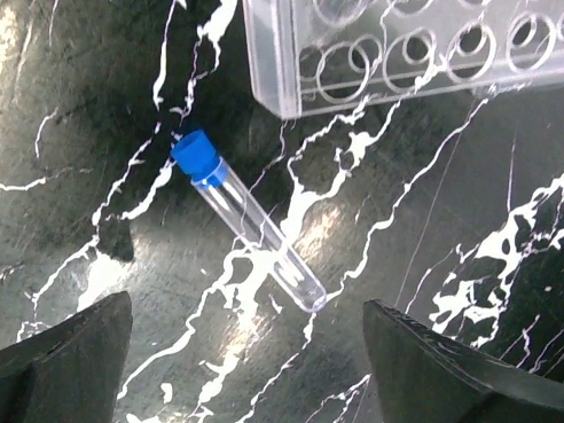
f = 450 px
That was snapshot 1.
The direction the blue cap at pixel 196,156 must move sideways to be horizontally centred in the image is right.
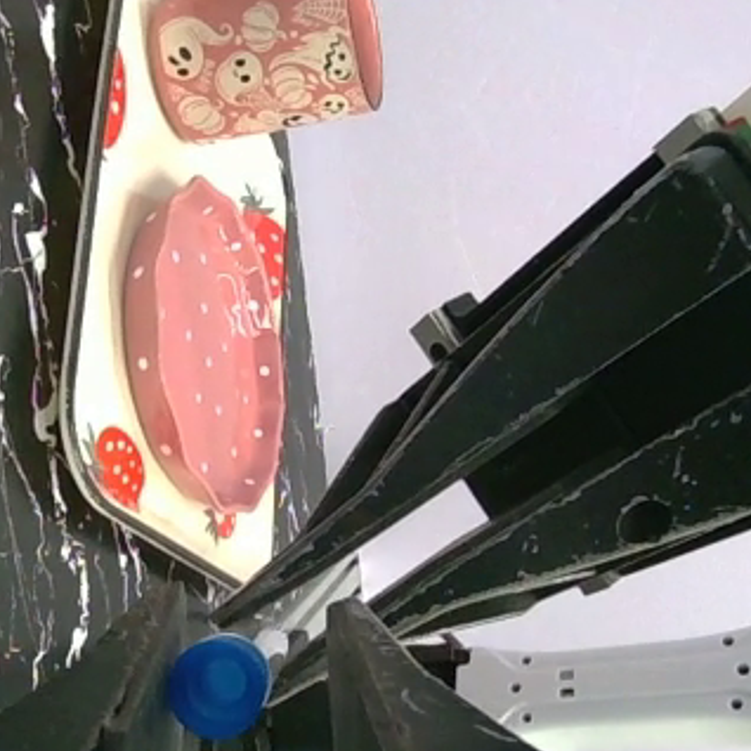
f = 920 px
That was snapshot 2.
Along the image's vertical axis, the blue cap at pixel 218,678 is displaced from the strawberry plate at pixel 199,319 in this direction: down.
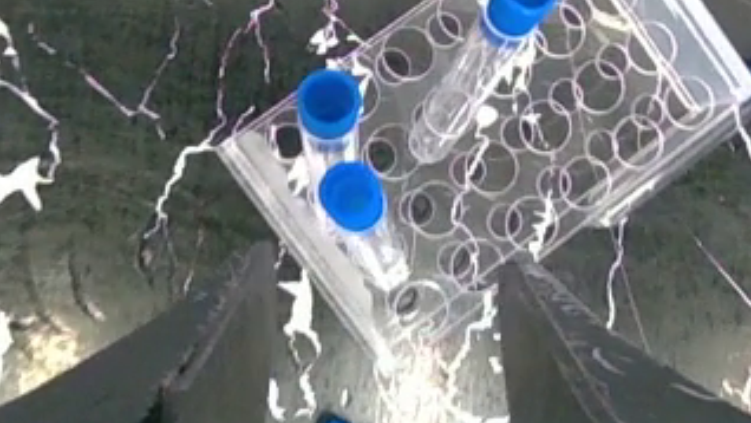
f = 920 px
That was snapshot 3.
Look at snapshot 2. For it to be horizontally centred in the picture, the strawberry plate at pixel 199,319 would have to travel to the right.
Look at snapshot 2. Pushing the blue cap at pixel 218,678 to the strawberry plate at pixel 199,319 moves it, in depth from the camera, farther
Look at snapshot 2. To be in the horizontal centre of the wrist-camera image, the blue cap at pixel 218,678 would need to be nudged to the right.
